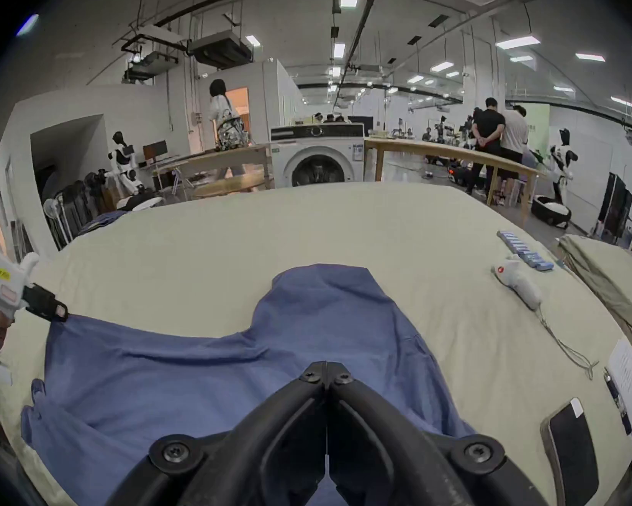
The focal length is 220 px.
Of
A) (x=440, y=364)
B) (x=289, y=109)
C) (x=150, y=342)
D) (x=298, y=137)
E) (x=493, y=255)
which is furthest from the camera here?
(x=289, y=109)

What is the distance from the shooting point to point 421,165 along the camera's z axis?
5069mm

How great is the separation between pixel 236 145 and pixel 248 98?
5.157 metres

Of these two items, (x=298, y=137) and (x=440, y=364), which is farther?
(x=298, y=137)

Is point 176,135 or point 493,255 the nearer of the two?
point 493,255

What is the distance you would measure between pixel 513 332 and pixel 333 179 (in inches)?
53.57

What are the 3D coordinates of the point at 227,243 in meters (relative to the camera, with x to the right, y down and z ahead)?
(-0.212, -0.025, 0.494)

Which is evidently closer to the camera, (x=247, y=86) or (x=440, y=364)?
(x=440, y=364)

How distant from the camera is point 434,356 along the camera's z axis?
0.653ft

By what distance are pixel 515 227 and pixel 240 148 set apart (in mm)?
1620

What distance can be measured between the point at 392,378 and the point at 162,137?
685.7cm

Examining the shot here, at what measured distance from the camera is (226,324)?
28.2 centimetres

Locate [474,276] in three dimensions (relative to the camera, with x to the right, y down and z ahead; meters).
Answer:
(0.292, 0.039, 0.331)

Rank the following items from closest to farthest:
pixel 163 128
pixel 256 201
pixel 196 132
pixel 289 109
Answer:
pixel 256 201 < pixel 163 128 < pixel 196 132 < pixel 289 109

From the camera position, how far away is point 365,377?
0.207 m

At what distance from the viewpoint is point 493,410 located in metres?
0.137

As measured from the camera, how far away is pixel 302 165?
135.9cm

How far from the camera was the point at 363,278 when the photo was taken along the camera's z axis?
31.4 cm

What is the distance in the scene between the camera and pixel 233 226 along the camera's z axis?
1.915ft

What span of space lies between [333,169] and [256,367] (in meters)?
1.349

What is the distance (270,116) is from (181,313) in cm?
639.8

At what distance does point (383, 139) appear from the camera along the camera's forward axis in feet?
4.337

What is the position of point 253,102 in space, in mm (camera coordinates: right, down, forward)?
(-1770, -4185, 5029)
